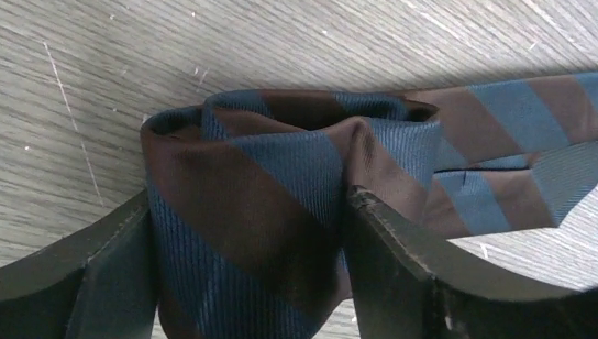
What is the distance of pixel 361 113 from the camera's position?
16.6 centimetres

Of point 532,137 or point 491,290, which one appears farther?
point 532,137

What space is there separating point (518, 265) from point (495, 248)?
25 mm

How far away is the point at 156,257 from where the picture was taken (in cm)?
12.4

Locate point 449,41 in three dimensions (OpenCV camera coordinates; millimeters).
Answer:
(59, -51, 189)

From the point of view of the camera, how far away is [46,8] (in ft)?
0.385

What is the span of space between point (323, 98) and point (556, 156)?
0.140 m

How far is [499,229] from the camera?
23.6 centimetres

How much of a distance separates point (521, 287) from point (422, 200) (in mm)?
94

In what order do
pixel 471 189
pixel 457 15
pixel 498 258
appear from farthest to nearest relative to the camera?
1. pixel 498 258
2. pixel 471 189
3. pixel 457 15

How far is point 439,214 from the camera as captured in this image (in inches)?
8.32

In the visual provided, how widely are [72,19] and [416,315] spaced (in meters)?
0.110

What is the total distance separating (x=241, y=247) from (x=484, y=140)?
0.132m

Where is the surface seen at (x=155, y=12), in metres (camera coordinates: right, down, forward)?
(-0.041, -0.045, 0.131)

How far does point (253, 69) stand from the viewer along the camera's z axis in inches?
5.98

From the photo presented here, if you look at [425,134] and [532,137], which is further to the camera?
[532,137]

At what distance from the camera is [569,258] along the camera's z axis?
28.4 cm

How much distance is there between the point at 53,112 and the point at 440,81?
14.3 cm

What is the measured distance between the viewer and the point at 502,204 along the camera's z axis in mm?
229

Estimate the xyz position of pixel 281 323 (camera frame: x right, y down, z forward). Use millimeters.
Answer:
(-5, 39, 124)

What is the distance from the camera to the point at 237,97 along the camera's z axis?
146 mm

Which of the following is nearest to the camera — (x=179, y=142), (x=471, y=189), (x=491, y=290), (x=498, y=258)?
(x=491, y=290)

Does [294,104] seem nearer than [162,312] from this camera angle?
No
